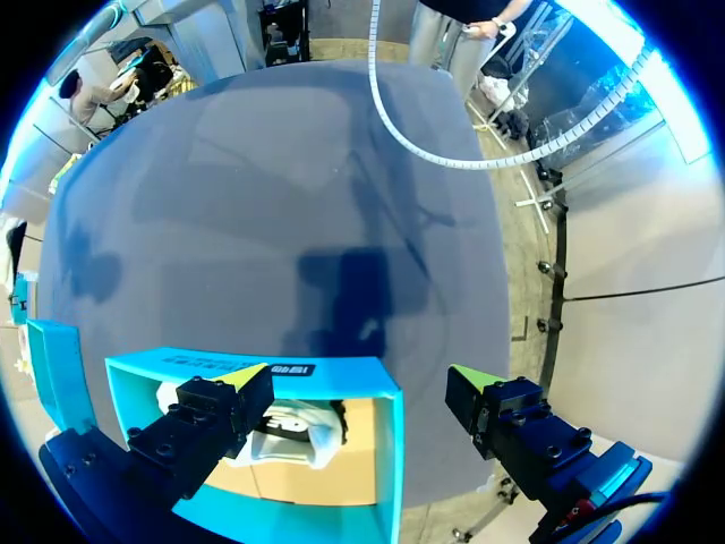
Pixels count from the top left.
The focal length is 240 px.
the point at 222,160-the point at 329,417 closer to camera - The point at 329,417
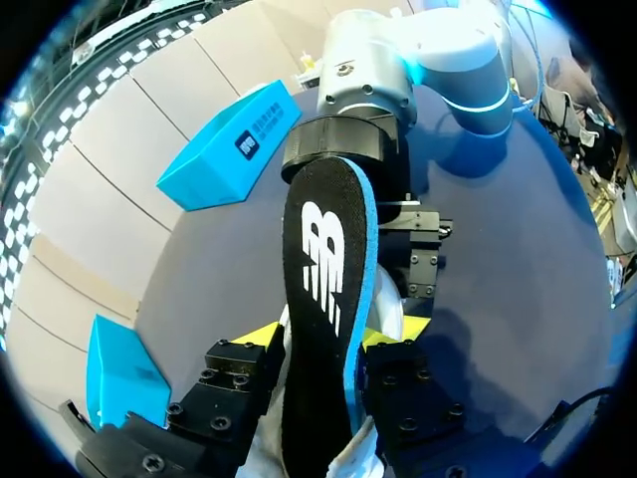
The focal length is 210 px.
the point at 265,276-the point at 175,287 closer to camera - The point at 265,276
